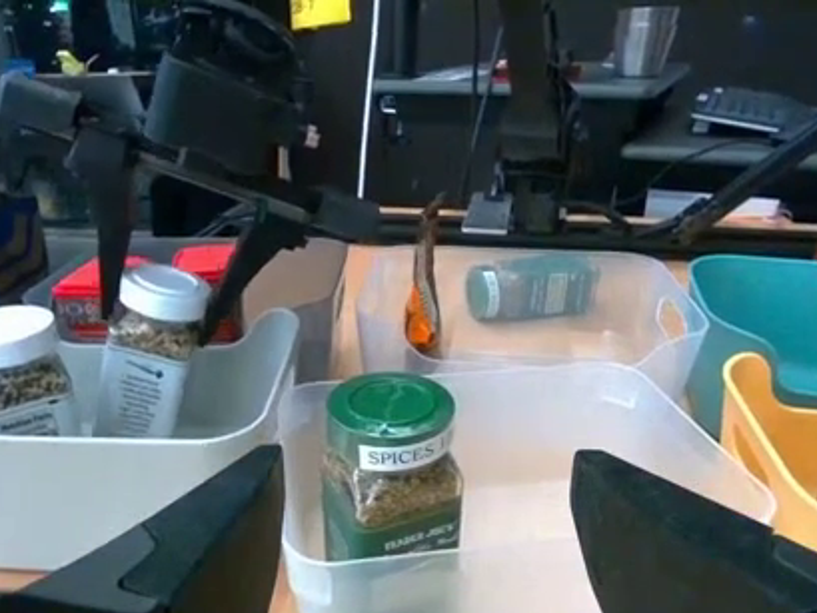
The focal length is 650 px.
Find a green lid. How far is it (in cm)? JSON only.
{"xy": [390, 406], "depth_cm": 22.2}
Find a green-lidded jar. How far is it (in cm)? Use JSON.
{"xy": [390, 470], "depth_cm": 21.1}
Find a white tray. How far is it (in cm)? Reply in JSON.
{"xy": [8, 502], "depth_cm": 27.7}
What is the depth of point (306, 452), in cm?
32.7
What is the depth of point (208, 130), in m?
0.26
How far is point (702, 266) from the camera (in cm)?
44.5
